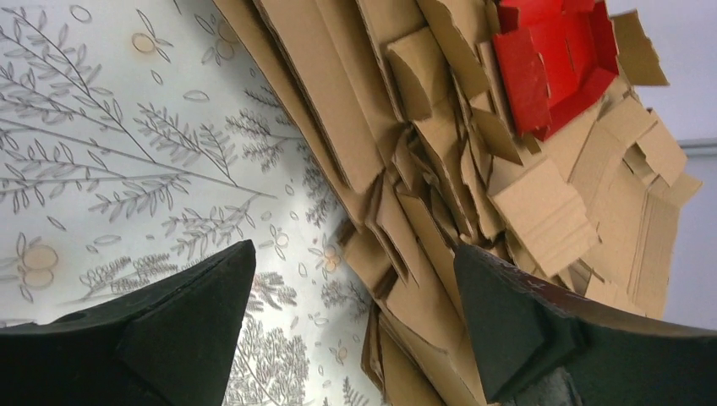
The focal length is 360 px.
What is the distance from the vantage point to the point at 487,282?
11.4 cm

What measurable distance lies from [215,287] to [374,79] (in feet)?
0.546

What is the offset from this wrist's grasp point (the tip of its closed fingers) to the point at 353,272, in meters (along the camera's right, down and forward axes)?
(-0.002, 0.026, 0.101)

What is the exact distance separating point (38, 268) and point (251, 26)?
5.06 inches

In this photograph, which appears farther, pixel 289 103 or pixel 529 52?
pixel 529 52

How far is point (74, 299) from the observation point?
146 mm

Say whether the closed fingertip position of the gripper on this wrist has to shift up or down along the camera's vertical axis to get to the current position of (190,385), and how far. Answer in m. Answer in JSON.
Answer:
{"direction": "down", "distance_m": 0.028}

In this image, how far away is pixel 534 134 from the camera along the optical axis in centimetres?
29.4

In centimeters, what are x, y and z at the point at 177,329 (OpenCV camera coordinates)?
(-4.4, 3.0, 8.7)

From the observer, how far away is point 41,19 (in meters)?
0.135

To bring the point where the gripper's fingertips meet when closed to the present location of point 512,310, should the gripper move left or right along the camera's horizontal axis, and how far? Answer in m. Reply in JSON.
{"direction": "right", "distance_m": 0.042}

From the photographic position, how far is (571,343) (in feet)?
0.225

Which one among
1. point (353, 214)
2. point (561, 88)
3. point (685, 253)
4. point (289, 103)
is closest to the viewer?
point (289, 103)

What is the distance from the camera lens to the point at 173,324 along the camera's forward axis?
86 millimetres

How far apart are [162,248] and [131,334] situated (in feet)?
0.353

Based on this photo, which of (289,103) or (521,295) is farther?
(289,103)

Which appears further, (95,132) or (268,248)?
(268,248)

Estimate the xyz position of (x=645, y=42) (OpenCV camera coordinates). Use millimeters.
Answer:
(275, -159, 347)

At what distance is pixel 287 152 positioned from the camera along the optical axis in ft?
0.687

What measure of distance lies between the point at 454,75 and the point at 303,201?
0.448 feet

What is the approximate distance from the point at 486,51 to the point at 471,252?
19.8 centimetres

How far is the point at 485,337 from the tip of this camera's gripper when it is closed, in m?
0.059

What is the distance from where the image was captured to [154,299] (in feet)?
0.284

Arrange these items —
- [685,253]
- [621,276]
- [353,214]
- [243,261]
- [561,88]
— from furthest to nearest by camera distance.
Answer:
1. [685,253]
2. [621,276]
3. [561,88]
4. [353,214]
5. [243,261]

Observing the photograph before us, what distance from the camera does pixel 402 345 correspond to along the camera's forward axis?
243mm

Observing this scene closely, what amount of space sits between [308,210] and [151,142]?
0.298ft

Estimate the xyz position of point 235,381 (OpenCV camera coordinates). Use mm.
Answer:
(-67, 94, 195)
